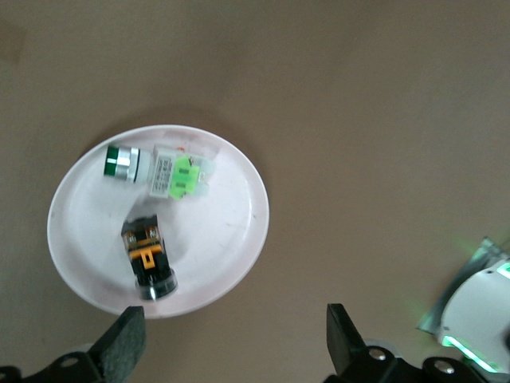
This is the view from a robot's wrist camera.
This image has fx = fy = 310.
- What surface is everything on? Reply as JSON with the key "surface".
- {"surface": "plain brownish-tan surface"}
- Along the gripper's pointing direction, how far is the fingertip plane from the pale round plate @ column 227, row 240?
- 154 mm
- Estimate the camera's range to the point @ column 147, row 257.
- 252 mm
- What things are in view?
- A white round plate, a black and orange component, a clear component with a green part and a printed label, dark gripper fingers, and part of a white device with a glowing green light.
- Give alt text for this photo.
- Two small components, one black and orange and one clear with a bright green part, lie on a white plate near a robot gripper.
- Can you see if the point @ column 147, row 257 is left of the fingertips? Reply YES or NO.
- YES
